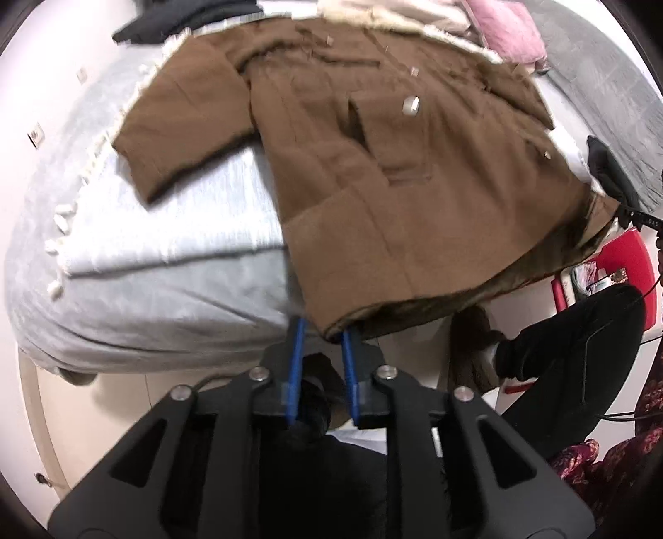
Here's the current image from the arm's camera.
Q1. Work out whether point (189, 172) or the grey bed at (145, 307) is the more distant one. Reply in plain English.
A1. From the camera's viewpoint, the farther of point (189, 172) and the grey bed at (145, 307) is point (189, 172).

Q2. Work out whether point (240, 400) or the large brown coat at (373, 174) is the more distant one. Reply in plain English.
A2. From the camera's viewpoint, the farther of point (240, 400) and the large brown coat at (373, 174) is the large brown coat at (373, 174).

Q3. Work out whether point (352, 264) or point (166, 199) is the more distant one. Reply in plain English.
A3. From the camera's viewpoint, the farther of point (352, 264) and point (166, 199) is point (166, 199).

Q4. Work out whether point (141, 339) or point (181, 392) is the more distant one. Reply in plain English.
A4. From the camera's viewpoint, the farther of point (141, 339) and point (181, 392) is point (141, 339).

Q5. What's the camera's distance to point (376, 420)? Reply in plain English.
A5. From the lens, point (376, 420) is about 66 millimetres away.

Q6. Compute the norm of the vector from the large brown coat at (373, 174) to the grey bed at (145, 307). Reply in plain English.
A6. Going straight from the large brown coat at (373, 174) to the grey bed at (145, 307) covers 194 millimetres.

